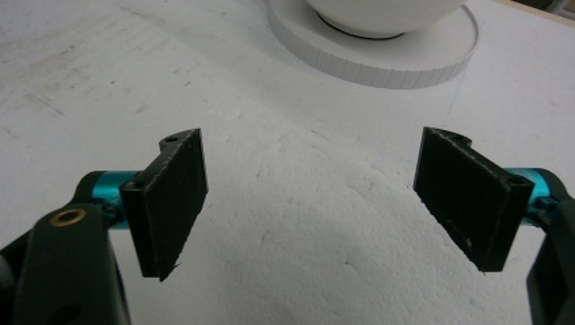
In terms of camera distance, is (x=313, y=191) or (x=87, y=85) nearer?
(x=313, y=191)

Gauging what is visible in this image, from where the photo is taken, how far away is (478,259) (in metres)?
0.08

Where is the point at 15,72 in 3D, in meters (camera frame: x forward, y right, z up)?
(0.175, -0.162, 0.054)

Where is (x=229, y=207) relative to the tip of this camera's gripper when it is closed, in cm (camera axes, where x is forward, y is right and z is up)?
(2.2, -3.5, -1.4)

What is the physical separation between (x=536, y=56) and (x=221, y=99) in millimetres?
254

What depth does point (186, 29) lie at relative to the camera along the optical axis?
217 mm

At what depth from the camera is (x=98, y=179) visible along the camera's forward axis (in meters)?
0.08

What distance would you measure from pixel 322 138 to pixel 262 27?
11.7 centimetres

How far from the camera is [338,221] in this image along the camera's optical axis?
13.5 cm

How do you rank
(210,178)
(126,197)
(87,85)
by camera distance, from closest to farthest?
1. (126,197)
2. (210,178)
3. (87,85)

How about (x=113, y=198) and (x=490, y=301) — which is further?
(x=490, y=301)

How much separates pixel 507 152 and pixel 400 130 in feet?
0.21

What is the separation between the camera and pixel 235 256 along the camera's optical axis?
0.12 m

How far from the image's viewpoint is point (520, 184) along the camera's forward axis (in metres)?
0.07

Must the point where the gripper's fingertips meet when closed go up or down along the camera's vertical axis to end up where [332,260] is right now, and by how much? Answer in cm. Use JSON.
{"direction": "down", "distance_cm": 3.5}

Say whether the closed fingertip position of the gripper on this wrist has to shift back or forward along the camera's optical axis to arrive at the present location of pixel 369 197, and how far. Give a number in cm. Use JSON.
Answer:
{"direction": "forward", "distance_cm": 3.2}

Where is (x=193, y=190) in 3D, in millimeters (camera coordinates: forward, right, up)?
(97, -31, -9)

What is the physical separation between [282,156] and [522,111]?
6.55 inches

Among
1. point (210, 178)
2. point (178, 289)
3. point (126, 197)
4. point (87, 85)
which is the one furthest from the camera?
point (87, 85)

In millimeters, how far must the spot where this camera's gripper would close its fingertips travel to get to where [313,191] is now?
32

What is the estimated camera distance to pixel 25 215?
124 millimetres

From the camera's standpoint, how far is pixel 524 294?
12.2 centimetres

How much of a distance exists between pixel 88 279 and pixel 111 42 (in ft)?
0.66

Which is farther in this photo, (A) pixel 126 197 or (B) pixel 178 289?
(B) pixel 178 289

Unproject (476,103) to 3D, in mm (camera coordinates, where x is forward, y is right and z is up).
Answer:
(195, 126, 39)

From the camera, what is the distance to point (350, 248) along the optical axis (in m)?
0.13

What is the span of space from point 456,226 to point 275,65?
152 millimetres
